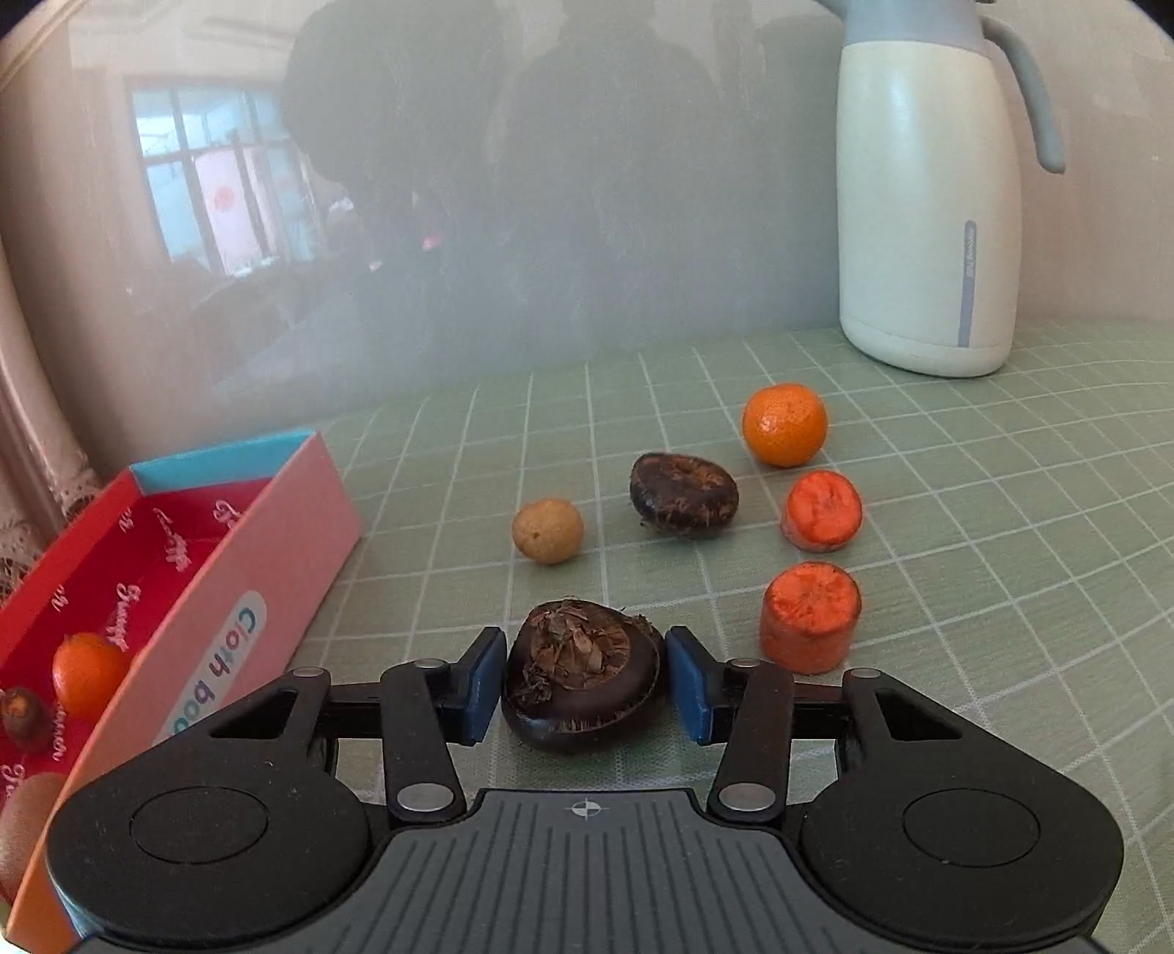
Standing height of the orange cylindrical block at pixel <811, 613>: 1 in.
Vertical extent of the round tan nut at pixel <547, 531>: 1 in.
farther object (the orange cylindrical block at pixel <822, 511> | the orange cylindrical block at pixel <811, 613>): The orange cylindrical block at pixel <822, 511>.
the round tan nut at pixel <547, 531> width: 1 in.
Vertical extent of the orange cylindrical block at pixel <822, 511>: 1 in.
